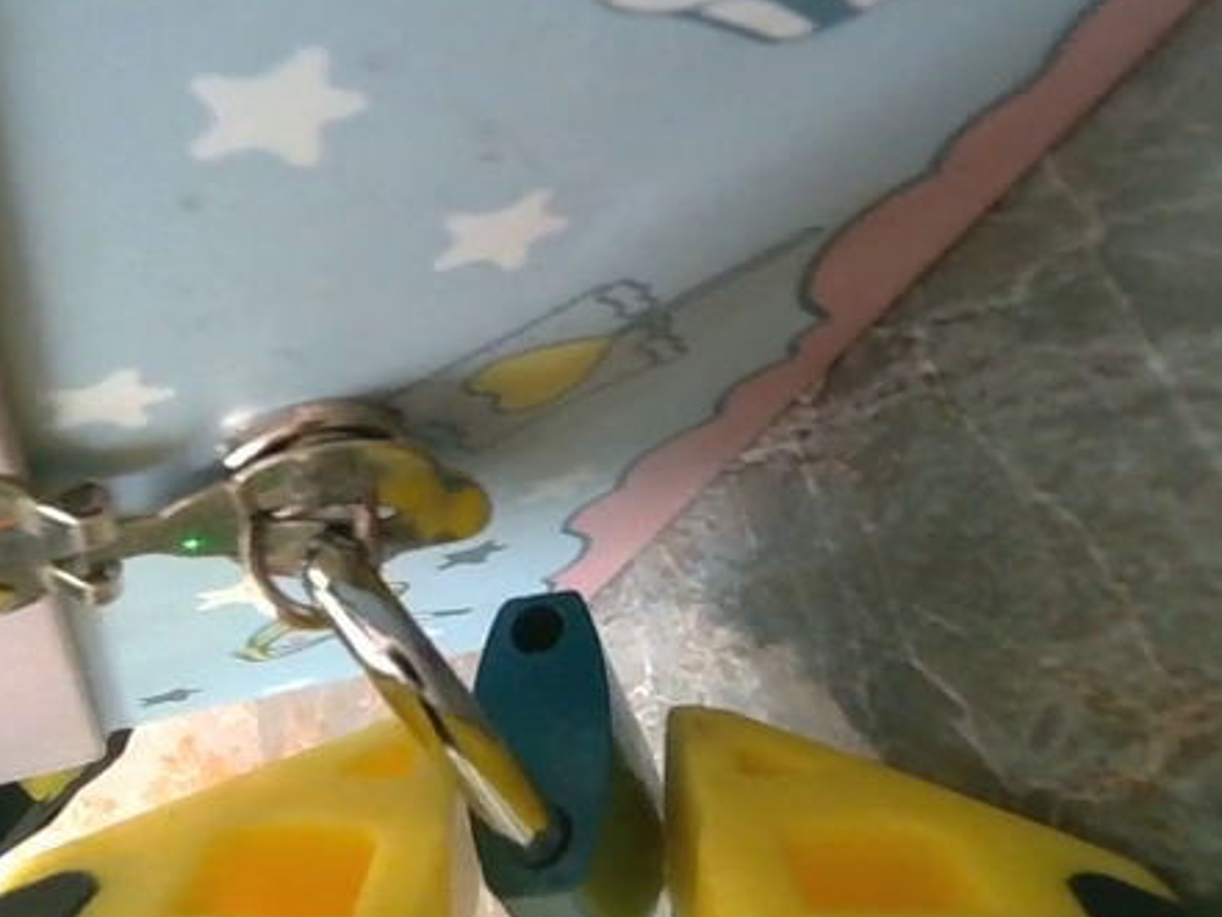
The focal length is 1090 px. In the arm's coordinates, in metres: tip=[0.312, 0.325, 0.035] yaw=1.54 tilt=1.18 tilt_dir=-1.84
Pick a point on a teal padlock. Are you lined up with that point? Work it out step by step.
Teal padlock: at (577, 860)
Where the gripper would land if lowered straight down: (636, 745)
Error right in the picture ≈ 0.012 m (measured in the arm's xy plane; from this camera angle, the point appears left of the landing spot)
Error up in the picture ≈ 0.000 m
Picture right, in the arm's axes = (cos(yaw), sin(yaw)) = (cos(1.54), sin(1.54)) = (0.031, 1.000)
Picture up, in the arm's axes = (-sin(yaw), cos(yaw)) = (-1.000, 0.031)
Move = error right * picture right + error up * picture up = 0.012 * (0.031, 1.000) + 0.000 * (-1.000, 0.031) = (0.000, 0.012) m
Target = tip + move = (0.312, 0.325) + (0.000, 0.012) = (0.312, 0.337) m
Length of the move = sqrt(0.000^2 + 0.012^2) = 0.012 m
Lined up (within 0.02 m)? 0.012 < 0.02, so yes
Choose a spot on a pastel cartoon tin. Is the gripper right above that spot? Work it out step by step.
Pastel cartoon tin: at (375, 29)
Where the gripper would land if lowered straight down: (636, 745)
Error right in the picture ≈ 0.028 m (measured in the arm's xy plane; from this camera angle, the point appears left of the landing spot)
Error up in the picture ≈ 0.059 m
Picture right, in the arm's axes = (cos(yaw), sin(yaw)) = (cos(1.54), sin(1.54)) = (0.031, 1.000)
Picture up, in the arm's axes = (-sin(yaw), cos(yaw)) = (-1.000, 0.031)
Move = error right * picture right + error up * picture up = 0.028 * (0.031, 1.000) + 0.059 * (-1.000, 0.031) = (-0.058, 0.030) m
Target = tip + move = (0.312, 0.325) + (-0.058, 0.030) = (0.254, 0.355) m
Length of the move = sqrt((-0.058)^2 + 0.030^2) = 0.065 m
Lined up (within 0.02 m)? 0.065 >= 0.02, so no
